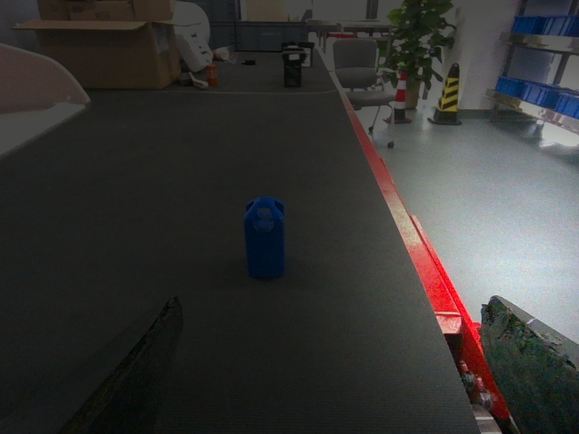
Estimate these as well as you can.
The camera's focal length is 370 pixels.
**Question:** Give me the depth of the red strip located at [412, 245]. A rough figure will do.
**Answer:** Approximately 52 centimetres.

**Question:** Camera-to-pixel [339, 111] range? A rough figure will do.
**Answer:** Approximately 118 centimetres.

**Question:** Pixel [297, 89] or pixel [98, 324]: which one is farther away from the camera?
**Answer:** Pixel [297, 89].

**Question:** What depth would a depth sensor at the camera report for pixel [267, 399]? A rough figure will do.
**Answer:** Approximately 31 centimetres.

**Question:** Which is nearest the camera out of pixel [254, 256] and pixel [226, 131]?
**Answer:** Pixel [254, 256].

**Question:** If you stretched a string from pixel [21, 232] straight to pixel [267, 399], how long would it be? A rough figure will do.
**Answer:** Approximately 47 centimetres.

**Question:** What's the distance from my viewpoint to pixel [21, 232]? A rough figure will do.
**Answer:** Approximately 54 centimetres.

